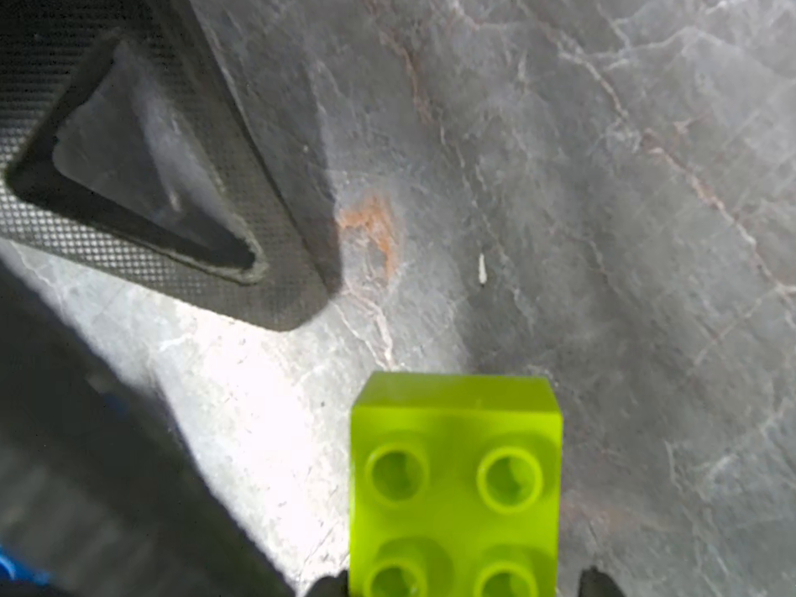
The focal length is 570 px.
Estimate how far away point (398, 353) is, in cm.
12.7
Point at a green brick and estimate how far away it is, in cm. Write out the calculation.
Position in the image: (454, 441)
Opposite edges: (349, 579), (554, 581)
Span in pixels = sqrt((554 - 349)^2 + (581 - 579)^2) = 205 px
Real span ≈ 3.1 cm
Depth = focal length * real span / span in pixels = 570 * 3.1 / 205 = 8.6 cm
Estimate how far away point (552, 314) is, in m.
0.12
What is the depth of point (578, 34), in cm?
11.7
